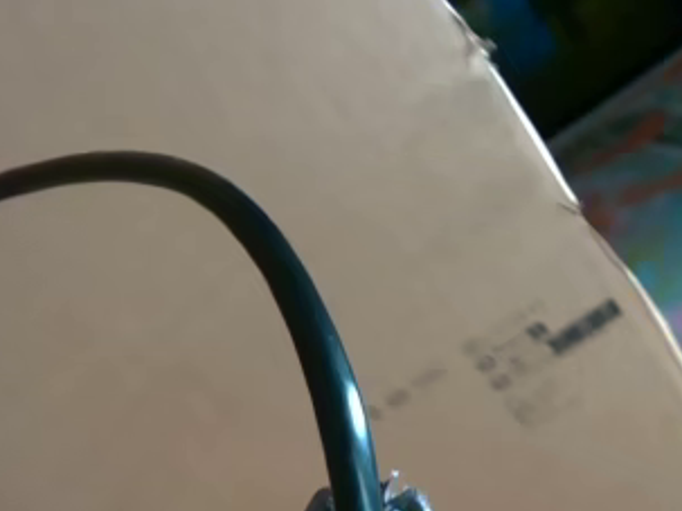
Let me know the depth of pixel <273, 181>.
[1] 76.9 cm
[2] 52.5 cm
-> [2]
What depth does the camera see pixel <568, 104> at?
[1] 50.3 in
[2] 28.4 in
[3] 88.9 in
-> [3]
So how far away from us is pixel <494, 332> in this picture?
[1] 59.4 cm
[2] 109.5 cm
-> [1]
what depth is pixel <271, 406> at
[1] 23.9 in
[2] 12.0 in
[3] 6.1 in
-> [1]
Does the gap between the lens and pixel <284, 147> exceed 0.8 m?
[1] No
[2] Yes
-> [1]
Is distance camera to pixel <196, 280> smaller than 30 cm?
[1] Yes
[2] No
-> [2]
